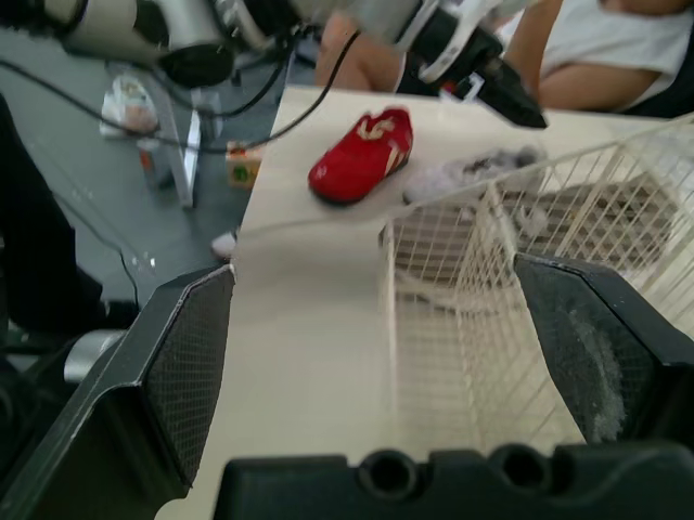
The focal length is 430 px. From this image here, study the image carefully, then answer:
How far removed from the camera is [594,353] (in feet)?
0.232

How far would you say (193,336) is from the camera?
76 millimetres

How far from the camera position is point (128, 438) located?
0.200 feet

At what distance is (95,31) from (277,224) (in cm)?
22.4

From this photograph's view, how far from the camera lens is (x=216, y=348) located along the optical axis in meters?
0.087

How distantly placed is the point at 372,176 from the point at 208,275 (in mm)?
399

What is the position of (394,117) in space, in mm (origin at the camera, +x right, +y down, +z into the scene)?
(60, -171, 502)

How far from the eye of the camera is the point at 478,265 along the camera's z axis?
12.96 inches

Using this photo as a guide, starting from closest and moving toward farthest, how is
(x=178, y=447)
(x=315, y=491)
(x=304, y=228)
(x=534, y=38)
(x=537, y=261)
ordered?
(x=315, y=491), (x=178, y=447), (x=537, y=261), (x=304, y=228), (x=534, y=38)

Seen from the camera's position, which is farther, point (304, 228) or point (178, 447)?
point (304, 228)

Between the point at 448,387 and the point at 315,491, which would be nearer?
the point at 315,491

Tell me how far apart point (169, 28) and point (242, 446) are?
0.316 meters

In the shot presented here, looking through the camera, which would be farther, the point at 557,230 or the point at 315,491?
the point at 557,230

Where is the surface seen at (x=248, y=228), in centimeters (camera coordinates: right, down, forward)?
(-10.0, -3.4, 44.4)

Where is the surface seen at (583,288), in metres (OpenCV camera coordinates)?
(0.043, 0.005, 0.074)

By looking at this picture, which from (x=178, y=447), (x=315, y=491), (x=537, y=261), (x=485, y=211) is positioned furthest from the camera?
(x=485, y=211)

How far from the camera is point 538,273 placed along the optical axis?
9.2 cm

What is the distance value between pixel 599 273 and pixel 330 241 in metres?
0.368

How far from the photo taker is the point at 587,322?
2.85 inches

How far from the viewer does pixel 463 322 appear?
37.2 cm

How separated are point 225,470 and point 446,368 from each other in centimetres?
31.9

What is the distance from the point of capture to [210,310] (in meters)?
0.086

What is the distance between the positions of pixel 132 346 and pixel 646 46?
104.2 centimetres
